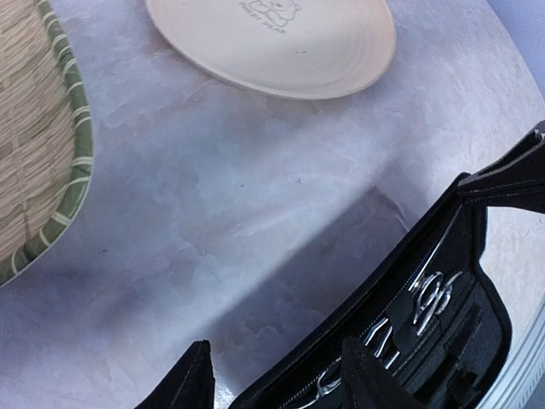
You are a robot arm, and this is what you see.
jaw alignment to the woven bamboo tray at (46, 138)	Left by 12.9 centimetres / up by 6.2 centimetres.
forward reach from the gripper tips to the woven bamboo tray at (46, 138)	7.4 centimetres.
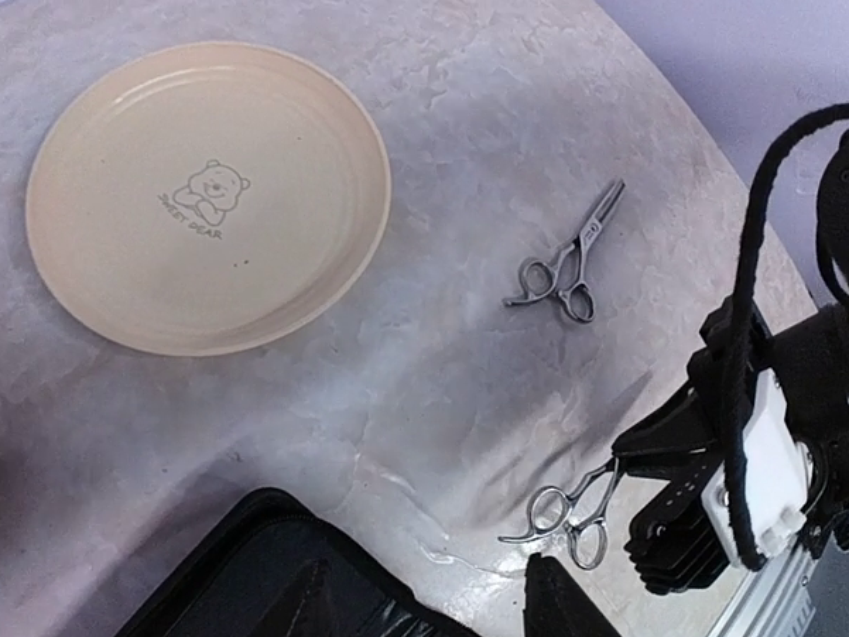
jaw alignment to the cream round plate at (211, 188)	Left by 11.8 centimetres / up by 4.9 centimetres.
forward reach from the gripper tips to the scissors at (540, 277)	23.5 centimetres.
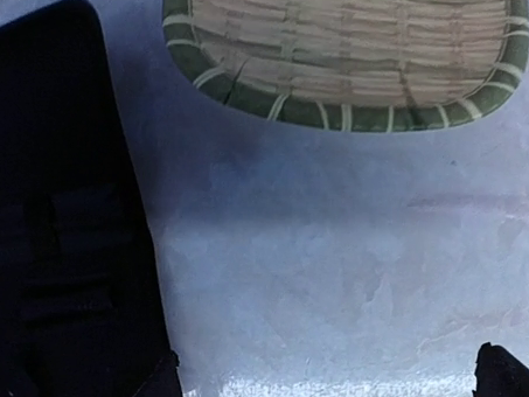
jaw alignment to the woven bamboo tray at (331, 8)	Right by 0.3 centimetres / up by 7.4 centimetres.
forward reach from the gripper tips to the woven bamboo tray at (331, 8)	14.4 centimetres.
